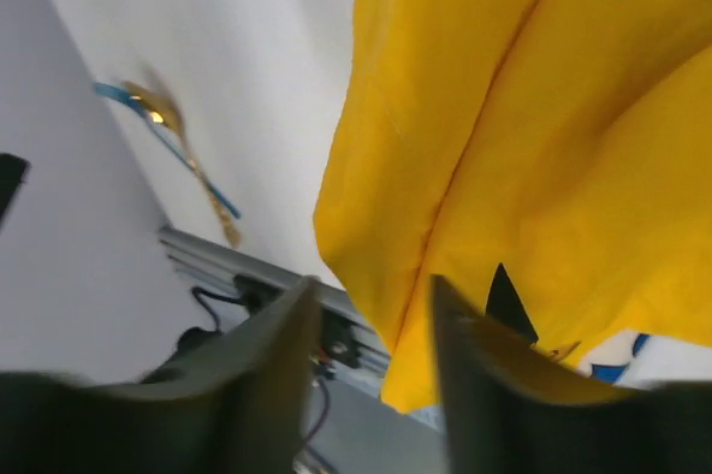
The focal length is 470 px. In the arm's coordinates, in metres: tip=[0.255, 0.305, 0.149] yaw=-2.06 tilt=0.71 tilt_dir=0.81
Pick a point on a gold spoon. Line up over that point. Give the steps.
Gold spoon: pixel (161, 111)
Going straight down, the gripper lands at: (545, 127)
Error right in the picture ≈ -0.375 m
Error up in the picture ≈ -0.112 m (measured parallel to the ground, though from here the point appears above the landing spot)
Picture right, in the arm's axes = (cos(yaw), sin(yaw)) = (cos(-2.06), sin(-2.06)) = (-0.470, -0.883)
Picture up, in the arm's axes = (-sin(yaw), cos(yaw)) = (0.883, -0.470)
Move = error right × picture right + error up × picture up = -0.375 × (-0.470, -0.883) + (-0.112) × (0.883, -0.470) = (0.077, 0.384) m
Goal = tip + move = (0.255, 0.305) + (0.077, 0.384) = (0.332, 0.689) m
Distance to move = √(0.077² + 0.384²) = 0.392 m
Lined up already (within 0.02 m)? 0.392 ≥ 0.02, so no
